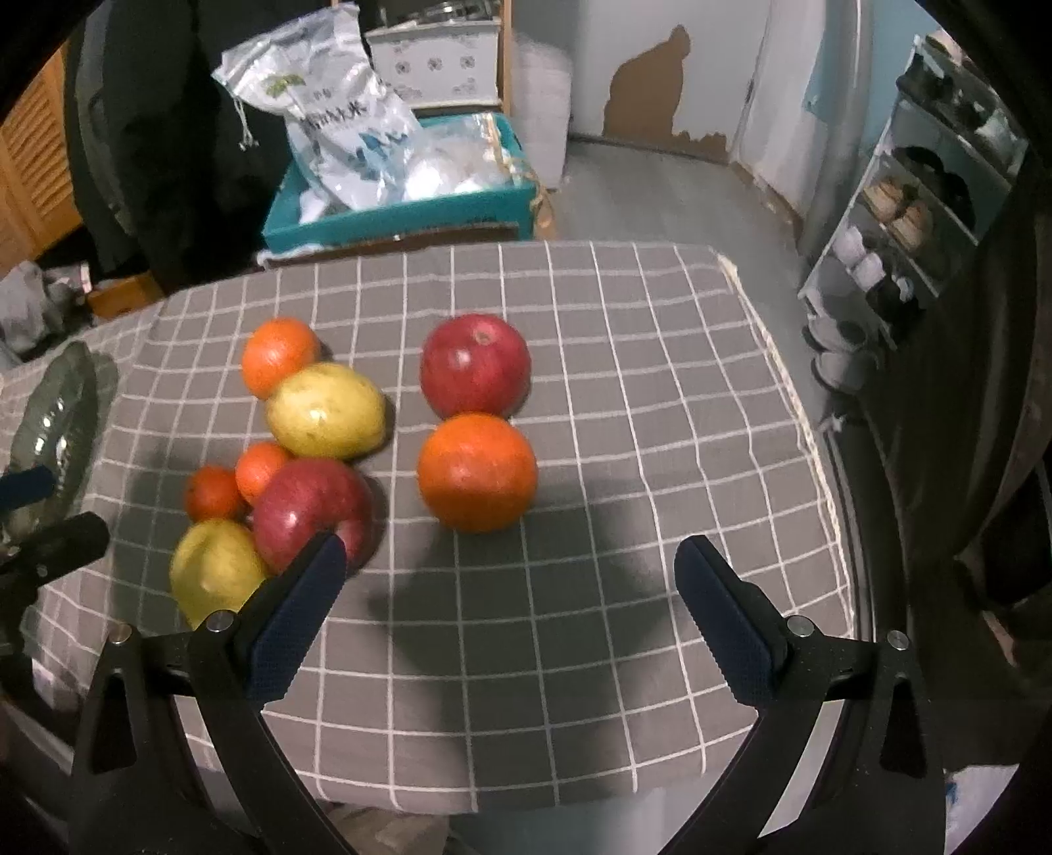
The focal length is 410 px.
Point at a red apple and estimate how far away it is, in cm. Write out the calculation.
Location: (477, 357)
Endpoints: (421, 366), (530, 364)
Size in the image = sqrt((530 - 421)^2 + (366 - 364)^2) = 109 px
Real size ≈ 6.6 cm
Distance from the camera = focal length * real size / size in the image = 410 * 6.6 / 109 = 24.8 cm
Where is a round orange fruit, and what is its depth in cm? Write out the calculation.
Location: (477, 467)
Endpoints: (417, 472), (536, 472)
Size in the image = 536 - 417 = 119 px
Real size ≈ 6.5 cm
Distance from the camera = focal length * real size / size in the image = 410 * 6.5 / 119 = 22.4 cm
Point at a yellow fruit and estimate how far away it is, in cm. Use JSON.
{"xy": [327, 411], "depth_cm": 21.8}
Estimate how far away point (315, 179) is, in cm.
44.3
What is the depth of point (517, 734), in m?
0.17
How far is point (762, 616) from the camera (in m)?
0.07
